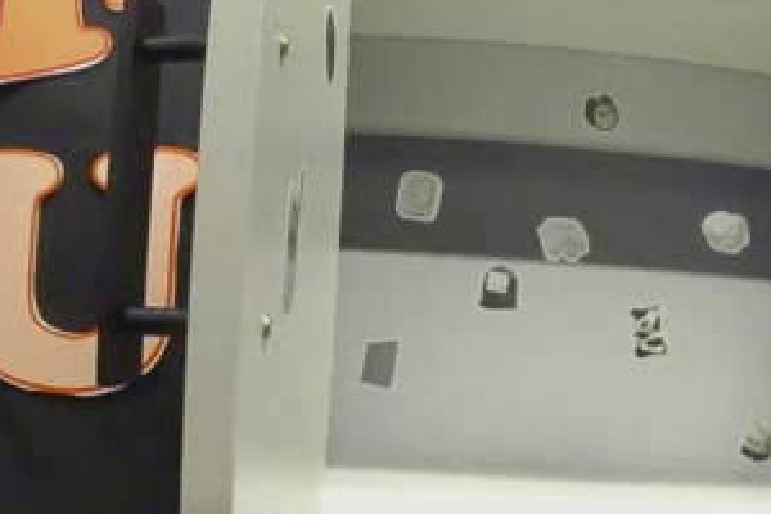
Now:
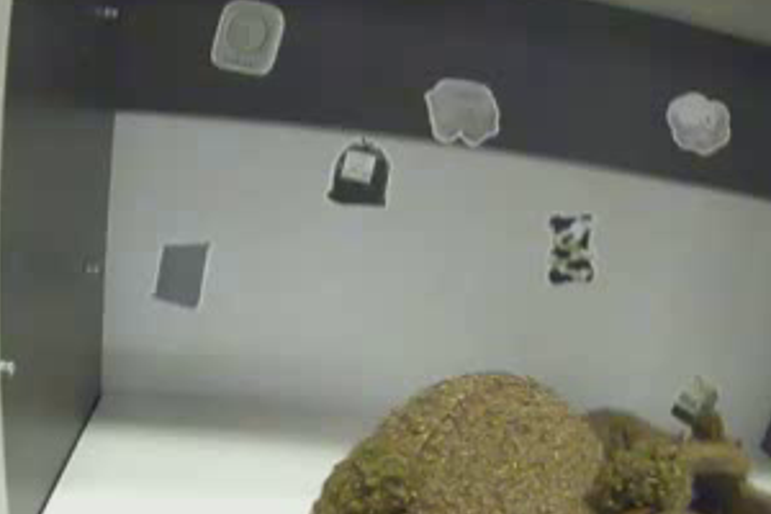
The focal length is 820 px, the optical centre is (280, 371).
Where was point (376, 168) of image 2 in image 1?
[509, 282]
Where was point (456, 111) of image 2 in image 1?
[558, 239]
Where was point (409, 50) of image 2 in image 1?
[523, 199]
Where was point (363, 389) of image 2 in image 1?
[512, 444]
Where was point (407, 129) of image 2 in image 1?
[527, 254]
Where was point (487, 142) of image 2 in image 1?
[581, 259]
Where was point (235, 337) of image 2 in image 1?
[419, 408]
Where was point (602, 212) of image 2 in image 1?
[668, 302]
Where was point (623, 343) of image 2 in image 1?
[698, 399]
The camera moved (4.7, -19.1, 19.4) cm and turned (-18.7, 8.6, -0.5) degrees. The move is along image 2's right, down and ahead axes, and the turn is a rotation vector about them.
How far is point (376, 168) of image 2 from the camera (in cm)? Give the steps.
Same point in image 1: (509, 282)
Lens distortion: too large to triangulate
Depth by eye ≈ 52.2 cm
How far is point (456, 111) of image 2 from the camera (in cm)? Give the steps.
Same point in image 1: (558, 239)
Lens distortion: too large to triangulate
Depth by eye ≈ 50.7 cm
